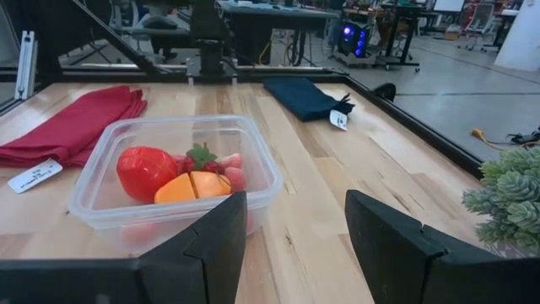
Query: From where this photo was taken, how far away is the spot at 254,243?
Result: 10.6 in
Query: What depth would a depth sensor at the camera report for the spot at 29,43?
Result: 21.7 in
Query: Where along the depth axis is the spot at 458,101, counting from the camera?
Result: 125.8 in
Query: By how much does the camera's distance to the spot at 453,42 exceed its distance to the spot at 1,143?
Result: 177.0 in
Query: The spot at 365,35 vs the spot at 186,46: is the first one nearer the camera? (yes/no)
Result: No
